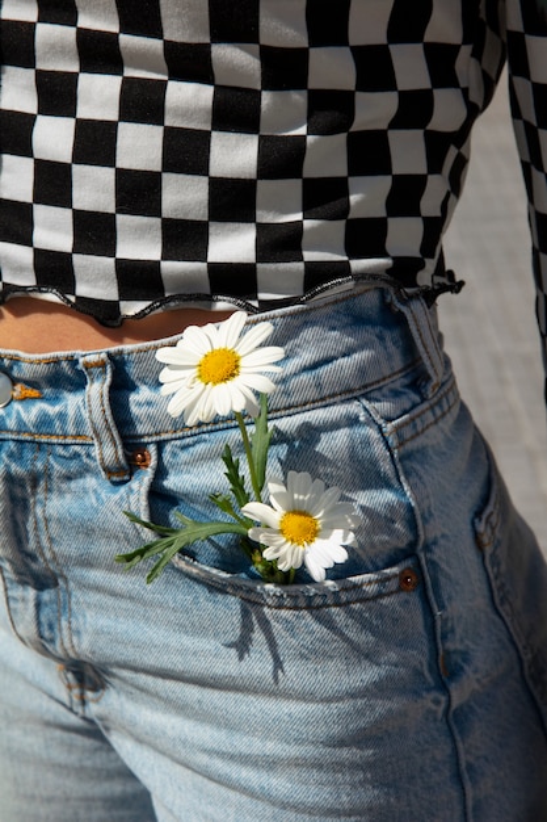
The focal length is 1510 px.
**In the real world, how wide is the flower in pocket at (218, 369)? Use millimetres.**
around 52 mm

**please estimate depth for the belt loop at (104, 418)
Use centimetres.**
around 66.2 cm

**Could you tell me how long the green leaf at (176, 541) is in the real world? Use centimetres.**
around 5.5 cm

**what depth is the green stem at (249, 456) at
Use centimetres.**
around 63.8 cm

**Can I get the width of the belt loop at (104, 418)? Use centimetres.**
around 1.0 cm

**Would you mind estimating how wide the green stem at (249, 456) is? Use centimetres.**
around 0.3 cm

